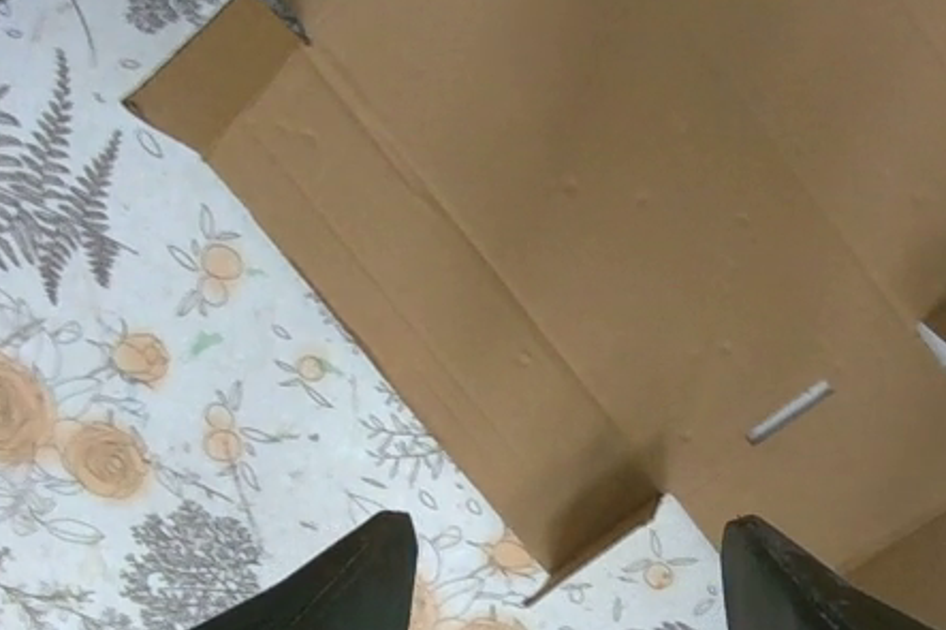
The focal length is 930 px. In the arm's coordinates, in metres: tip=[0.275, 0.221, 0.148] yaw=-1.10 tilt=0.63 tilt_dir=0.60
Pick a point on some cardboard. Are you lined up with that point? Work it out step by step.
Cardboard: pixel (658, 146)
Going straight down, the gripper lands at: (615, 362)
Error right in the image ≈ 0.013 m
Error up in the image ≈ 0.064 m
Image right, in the arm's axes = (cos(yaw), sin(yaw)) = (cos(-1.10), sin(-1.10)) = (0.454, -0.891)
Image up, in the arm's axes = (-sin(yaw), cos(yaw)) = (0.891, 0.454)
Move = error right × image right + error up × image up = 0.013 × (0.454, -0.891) + 0.064 × (0.891, 0.454) = (0.063, 0.017) m
Goal = tip + move = (0.275, 0.221) + (0.063, 0.017) = (0.338, 0.238) m
Length of the move = √(0.063² + 0.017²) = 0.065 m
Lined up (within 0.02 m)? 0.065 ≥ 0.02, so no
